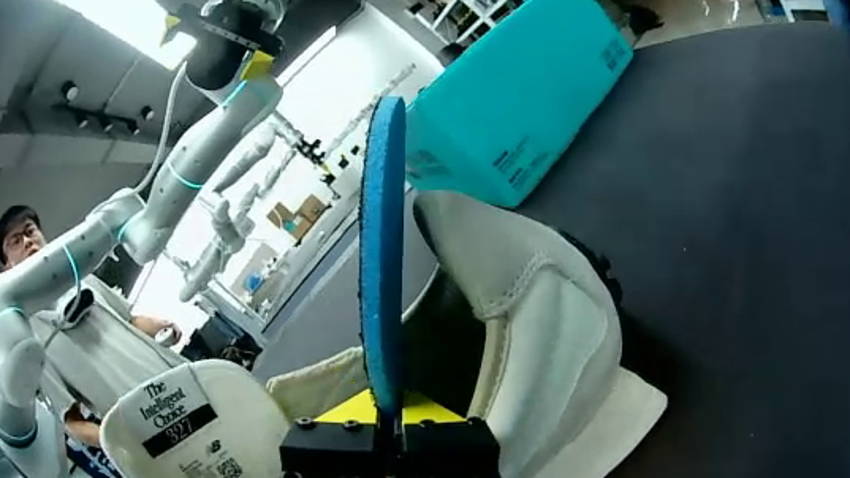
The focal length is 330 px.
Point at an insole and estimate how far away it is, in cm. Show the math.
Location: (383, 239)
Edges: (359, 258), (402, 258)
Size in pixels = 402 − 359 = 43 px
True size ≈ 1.0 cm
Depth = focal length × true size ÷ size in pixels = 330 × 1.0 ÷ 43 = 7.7 cm
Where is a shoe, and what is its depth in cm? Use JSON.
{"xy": [550, 336], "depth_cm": 10.0}
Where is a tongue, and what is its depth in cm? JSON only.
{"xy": [187, 445], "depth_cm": 10.4}
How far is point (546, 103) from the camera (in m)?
0.279
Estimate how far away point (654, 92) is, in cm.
21.4
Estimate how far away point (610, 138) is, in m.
0.242
